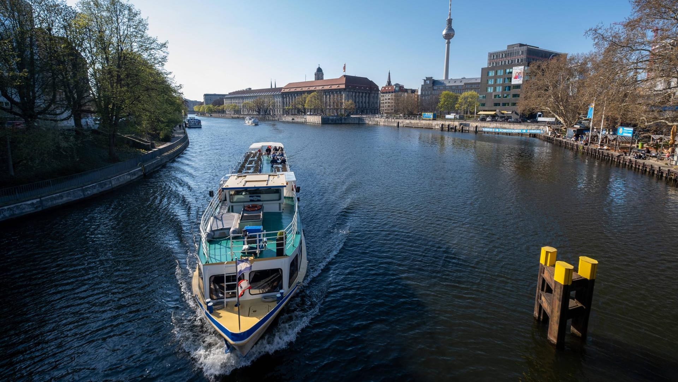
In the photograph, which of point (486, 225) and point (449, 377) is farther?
point (486, 225)

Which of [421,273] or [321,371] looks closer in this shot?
[321,371]

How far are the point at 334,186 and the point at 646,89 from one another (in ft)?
143

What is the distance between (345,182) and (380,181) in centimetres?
488

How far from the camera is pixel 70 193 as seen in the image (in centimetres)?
3559

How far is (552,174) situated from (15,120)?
2735 inches

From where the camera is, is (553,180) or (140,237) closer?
(140,237)

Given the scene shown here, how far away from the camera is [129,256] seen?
78.5 ft

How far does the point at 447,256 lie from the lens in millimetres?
24000

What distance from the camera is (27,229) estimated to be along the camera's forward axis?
2850 cm

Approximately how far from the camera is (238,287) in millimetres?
14875

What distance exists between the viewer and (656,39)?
43.3m

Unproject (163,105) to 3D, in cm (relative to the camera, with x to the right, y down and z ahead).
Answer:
(-3067, -1495, 6141)

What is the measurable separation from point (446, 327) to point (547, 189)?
3349cm

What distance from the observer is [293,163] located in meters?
62.2

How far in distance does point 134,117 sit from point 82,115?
25.2m

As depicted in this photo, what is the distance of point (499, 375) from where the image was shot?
13875 mm

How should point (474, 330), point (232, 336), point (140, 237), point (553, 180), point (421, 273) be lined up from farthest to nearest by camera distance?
point (553, 180) → point (140, 237) → point (421, 273) → point (474, 330) → point (232, 336)

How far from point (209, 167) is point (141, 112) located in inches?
489

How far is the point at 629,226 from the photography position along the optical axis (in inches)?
1160

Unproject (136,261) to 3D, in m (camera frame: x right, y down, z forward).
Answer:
(-13.40, 4.65, 23.31)

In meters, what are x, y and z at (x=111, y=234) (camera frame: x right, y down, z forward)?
(-18.04, 3.46, 27.92)

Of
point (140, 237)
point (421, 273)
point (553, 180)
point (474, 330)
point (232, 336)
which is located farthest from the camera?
point (553, 180)
